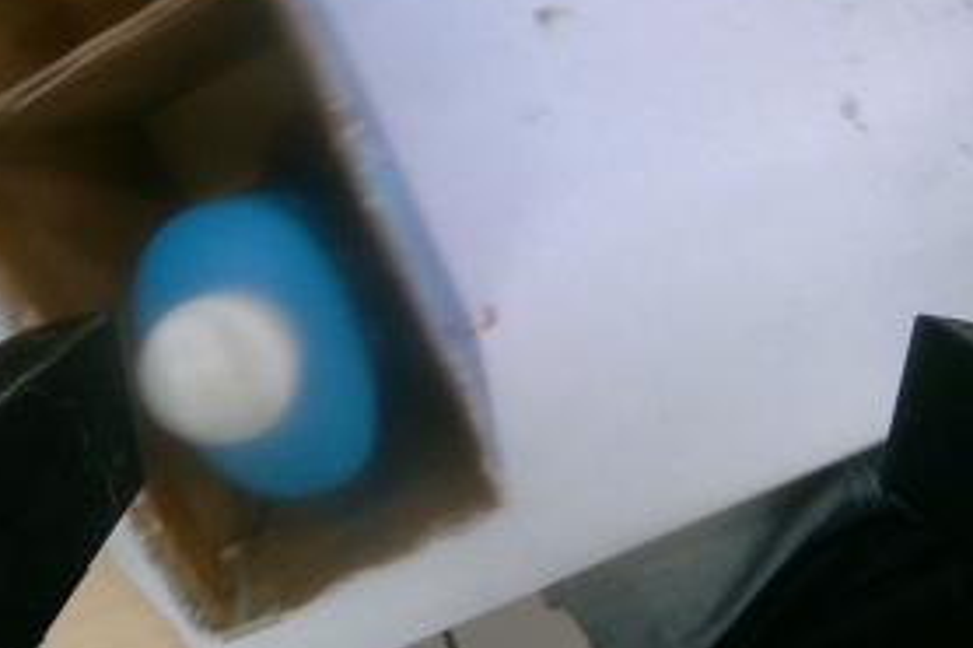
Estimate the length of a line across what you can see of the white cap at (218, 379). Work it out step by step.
Physical span: about 3.3 cm
Edge pixels: (218, 292), (218, 443)
Apparent span = 443 - 292 = 151 px
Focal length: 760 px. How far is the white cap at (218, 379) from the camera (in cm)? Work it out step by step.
Depth = focal length * physical span / apparent span = 760 * 3.3 / 151 = 16.6 cm
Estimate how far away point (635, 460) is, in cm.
37.9
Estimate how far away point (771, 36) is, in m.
0.331
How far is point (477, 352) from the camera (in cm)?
36.4
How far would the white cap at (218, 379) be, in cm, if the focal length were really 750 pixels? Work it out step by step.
Depth = focal length * physical span / apparent span = 750 * 3.3 / 151 = 16.4 cm
